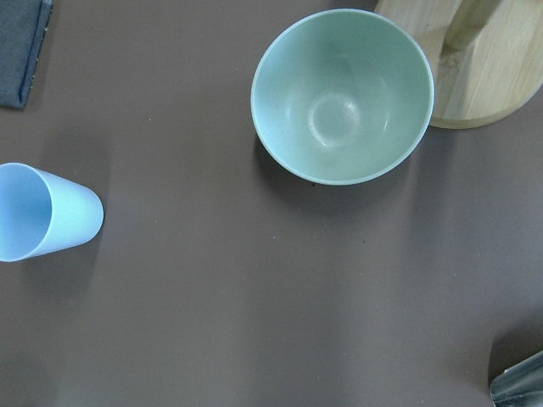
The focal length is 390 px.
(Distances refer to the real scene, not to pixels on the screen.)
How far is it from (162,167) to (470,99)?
276 mm

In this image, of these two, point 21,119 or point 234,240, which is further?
point 21,119

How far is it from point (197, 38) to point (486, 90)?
0.855ft

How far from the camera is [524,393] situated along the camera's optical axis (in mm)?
300

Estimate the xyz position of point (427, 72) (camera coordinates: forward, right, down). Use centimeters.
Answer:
(28.3, 11.2, -9.4)

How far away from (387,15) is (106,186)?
0.987ft

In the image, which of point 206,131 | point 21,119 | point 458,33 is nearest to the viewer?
point 458,33

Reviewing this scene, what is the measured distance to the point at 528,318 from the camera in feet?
1.025

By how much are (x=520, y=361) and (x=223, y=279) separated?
25.3 cm

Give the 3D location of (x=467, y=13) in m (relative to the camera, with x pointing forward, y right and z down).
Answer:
(0.280, 0.139, -0.136)

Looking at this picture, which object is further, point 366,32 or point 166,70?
point 166,70

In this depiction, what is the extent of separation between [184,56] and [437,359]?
351 millimetres

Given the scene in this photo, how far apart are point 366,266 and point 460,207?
9.2cm

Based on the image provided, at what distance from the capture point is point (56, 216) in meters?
0.299

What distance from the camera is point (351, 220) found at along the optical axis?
1.116 feet

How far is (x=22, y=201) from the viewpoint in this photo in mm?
349

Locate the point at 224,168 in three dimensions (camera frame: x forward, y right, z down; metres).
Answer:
(0.362, -0.044, -0.031)

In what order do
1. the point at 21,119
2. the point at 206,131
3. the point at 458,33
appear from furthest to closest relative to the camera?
the point at 21,119 > the point at 206,131 > the point at 458,33

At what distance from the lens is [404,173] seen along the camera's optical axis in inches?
13.22

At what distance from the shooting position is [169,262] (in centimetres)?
36.5

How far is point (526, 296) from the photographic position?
0.314 metres

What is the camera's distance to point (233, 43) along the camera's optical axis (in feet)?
1.207
